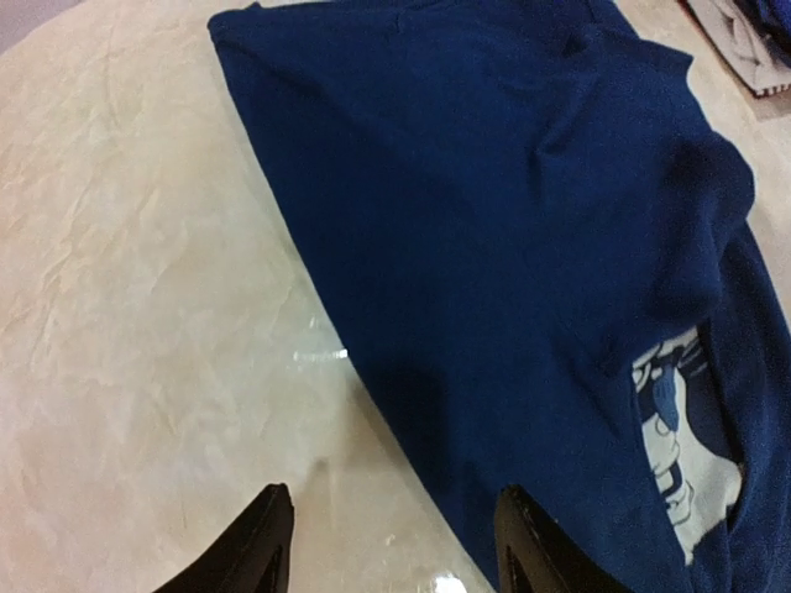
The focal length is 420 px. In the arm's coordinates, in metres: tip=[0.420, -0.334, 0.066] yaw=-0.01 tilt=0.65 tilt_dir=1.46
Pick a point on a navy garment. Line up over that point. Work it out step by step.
Navy garment: at (514, 203)
Going straight down, the gripper lands at: (380, 458)
Error right in the image ≈ 0.056 m
Error up in the image ≈ 0.106 m
Image right, in the arm's axes = (cos(yaw), sin(yaw)) = (cos(-0.01), sin(-0.01)) = (1.000, -0.010)
Image up, in the arm's axes = (-sin(yaw), cos(yaw)) = (0.010, 1.000)
Move = error right × image right + error up × image up = 0.056 × (1.000, -0.010) + 0.106 × (0.010, 1.000) = (0.057, 0.105) m
Target = tip + move = (0.420, -0.334) + (0.057, 0.105) = (0.477, -0.229) m
Length of the move = √(0.057² + 0.105²) = 0.119 m
Lined up already (within 0.02 m)? 0.119 ≥ 0.02, so no
